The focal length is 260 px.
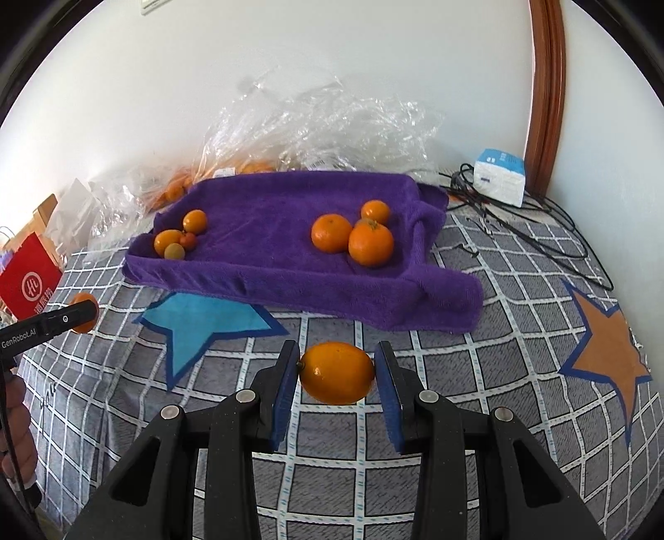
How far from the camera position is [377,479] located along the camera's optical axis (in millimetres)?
114

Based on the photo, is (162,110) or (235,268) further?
(162,110)

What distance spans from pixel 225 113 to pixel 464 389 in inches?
20.28

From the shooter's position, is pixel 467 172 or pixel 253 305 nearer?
pixel 253 305

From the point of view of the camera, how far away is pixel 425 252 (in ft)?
0.696

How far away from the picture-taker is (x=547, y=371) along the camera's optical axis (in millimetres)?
139

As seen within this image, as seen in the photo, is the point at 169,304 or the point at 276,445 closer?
the point at 276,445

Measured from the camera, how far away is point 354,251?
22.5 cm

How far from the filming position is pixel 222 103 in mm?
379

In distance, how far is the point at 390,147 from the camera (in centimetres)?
38.0

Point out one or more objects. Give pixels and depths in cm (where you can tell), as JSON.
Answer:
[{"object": "red bag", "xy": [29, 283]}, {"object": "oval orange fruit", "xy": [337, 378], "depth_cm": 10.5}, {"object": "orange star", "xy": [606, 349]}, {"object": "purple towel tray", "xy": [270, 208], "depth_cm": 32.6}]

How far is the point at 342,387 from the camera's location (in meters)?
0.104

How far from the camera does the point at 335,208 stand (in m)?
0.313

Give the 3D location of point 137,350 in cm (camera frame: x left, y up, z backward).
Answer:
(18.6, -6.4, -17.9)

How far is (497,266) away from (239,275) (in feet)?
0.806

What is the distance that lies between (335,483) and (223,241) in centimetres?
26.9

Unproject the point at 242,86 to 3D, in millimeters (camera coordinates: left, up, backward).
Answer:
(182, 376, -359)

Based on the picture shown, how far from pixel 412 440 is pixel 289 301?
15.6 centimetres
